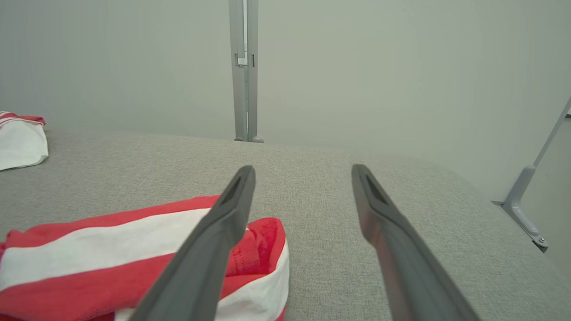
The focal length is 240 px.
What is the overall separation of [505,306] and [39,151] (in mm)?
616

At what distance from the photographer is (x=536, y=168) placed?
0.780 meters

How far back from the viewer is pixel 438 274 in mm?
60

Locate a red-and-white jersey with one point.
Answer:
(8, 144)

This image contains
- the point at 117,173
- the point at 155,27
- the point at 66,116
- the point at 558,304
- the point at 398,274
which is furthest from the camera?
the point at 66,116

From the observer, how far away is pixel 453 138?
73.2 centimetres

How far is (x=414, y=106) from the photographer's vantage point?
694mm

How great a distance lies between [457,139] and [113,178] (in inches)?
34.41

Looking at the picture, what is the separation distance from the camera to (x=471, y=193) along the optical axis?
38.2 centimetres

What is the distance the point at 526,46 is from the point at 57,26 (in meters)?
1.288

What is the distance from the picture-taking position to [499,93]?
2.179 feet

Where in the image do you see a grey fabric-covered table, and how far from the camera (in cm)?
(422,197), 35.4 cm

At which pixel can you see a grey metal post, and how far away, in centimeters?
[243, 60], 67.3 centimeters

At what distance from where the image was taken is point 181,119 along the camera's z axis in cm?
75.2

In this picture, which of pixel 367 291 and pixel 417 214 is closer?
pixel 367 291

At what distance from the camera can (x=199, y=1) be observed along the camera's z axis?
24.06 inches

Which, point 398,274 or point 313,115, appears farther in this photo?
point 313,115

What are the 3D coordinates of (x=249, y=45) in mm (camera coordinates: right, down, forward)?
(-97, -316, 658)

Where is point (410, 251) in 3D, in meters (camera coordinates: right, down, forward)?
(0.035, 0.025, 0.067)

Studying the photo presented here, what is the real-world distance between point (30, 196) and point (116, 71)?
53.5 cm
